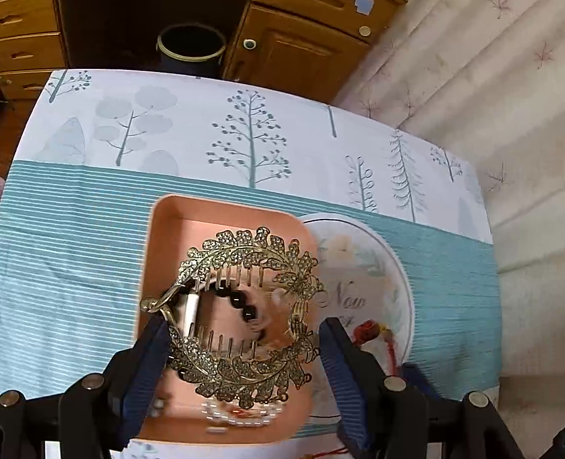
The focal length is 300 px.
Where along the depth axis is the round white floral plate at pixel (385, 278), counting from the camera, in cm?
~31.3cm

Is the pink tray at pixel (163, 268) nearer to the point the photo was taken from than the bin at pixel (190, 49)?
yes

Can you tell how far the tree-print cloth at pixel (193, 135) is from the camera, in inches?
~11.1in

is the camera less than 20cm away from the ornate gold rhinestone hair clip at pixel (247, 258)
yes

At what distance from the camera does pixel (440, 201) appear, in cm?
~39.6cm

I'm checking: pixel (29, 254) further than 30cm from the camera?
no

